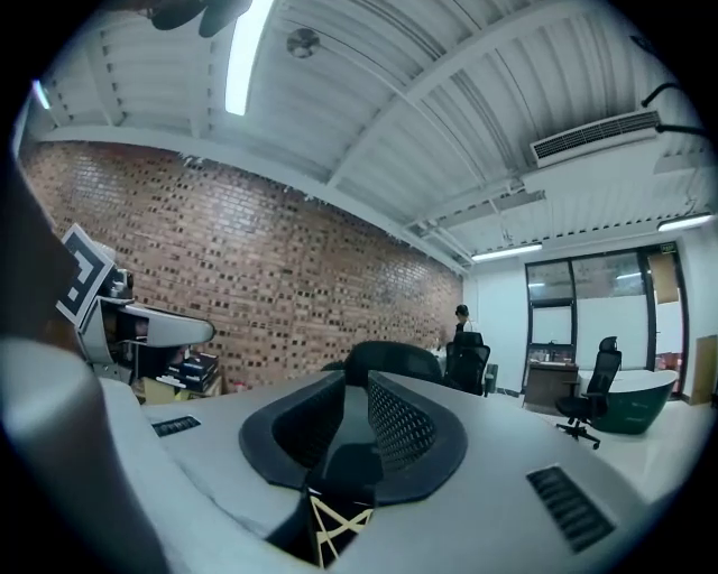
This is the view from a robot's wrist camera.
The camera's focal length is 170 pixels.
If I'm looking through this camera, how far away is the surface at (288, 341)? 1.980 m.
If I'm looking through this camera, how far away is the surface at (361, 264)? 2.801 m.
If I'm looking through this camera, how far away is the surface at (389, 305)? 3.051 m.
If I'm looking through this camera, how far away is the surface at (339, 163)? 2.348 m.
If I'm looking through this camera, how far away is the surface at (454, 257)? 5.121 m.
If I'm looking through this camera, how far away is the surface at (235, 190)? 1.798 m.
